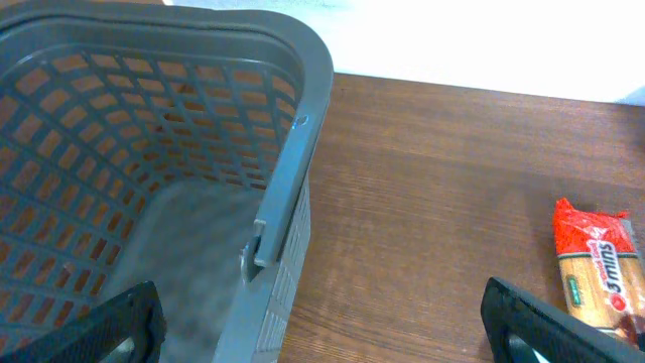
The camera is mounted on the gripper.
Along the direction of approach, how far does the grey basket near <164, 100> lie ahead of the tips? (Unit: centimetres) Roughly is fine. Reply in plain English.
Depth-wise, along the approach, the grey basket near <164, 100> lies in front of the fingers by 29 centimetres.
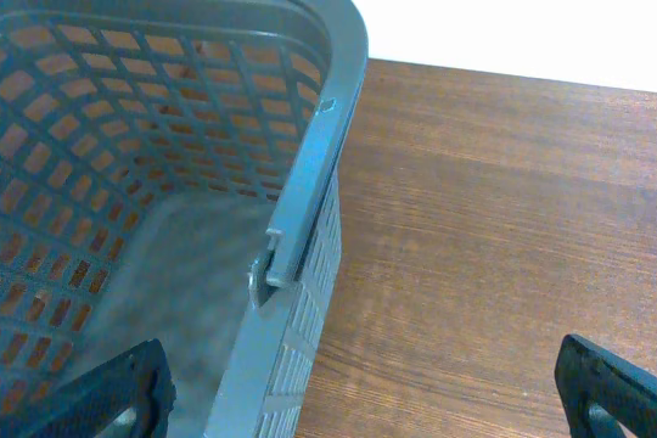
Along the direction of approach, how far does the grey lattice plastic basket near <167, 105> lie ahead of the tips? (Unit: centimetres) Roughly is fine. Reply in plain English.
Depth-wise, along the approach, the grey lattice plastic basket near <167, 105> lies in front of the fingers by 28 centimetres.
